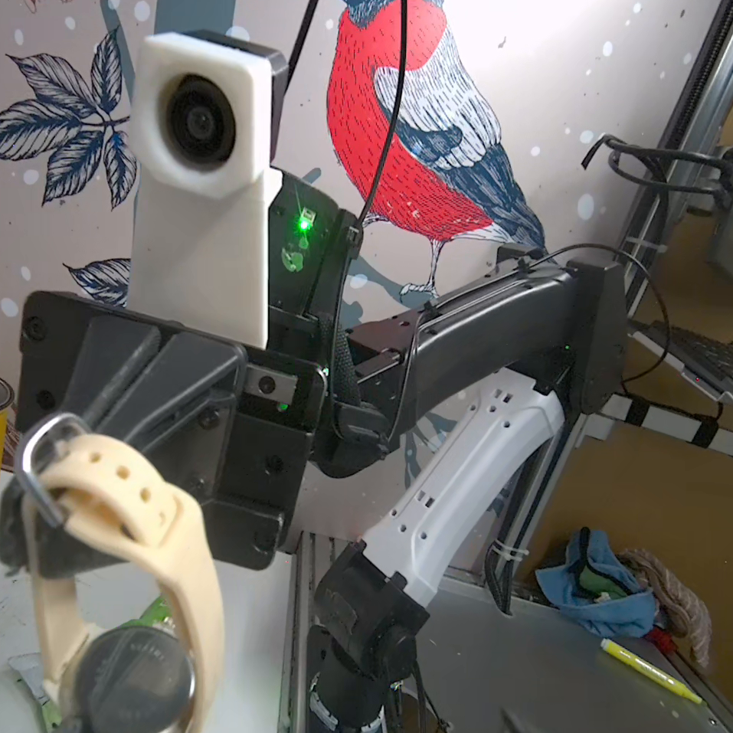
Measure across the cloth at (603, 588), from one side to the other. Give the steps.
Physical size ≈ 11.0 cm
Edge pixels: (567, 617), (627, 570)
Size in pixels = √((627 − 567)² + (617 − 570)²) = 76 px
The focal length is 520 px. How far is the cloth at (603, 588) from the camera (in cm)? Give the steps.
Depth = focal length × physical size ÷ size in pixels = 520 × 11.0 ÷ 76 = 75.3 cm
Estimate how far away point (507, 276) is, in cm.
38.6
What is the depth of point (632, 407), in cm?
68.4
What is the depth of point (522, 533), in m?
0.745
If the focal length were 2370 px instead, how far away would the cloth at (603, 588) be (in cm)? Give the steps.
Depth = focal length × physical size ÷ size in pixels = 2370 × 11.0 ÷ 76 = 343.0 cm
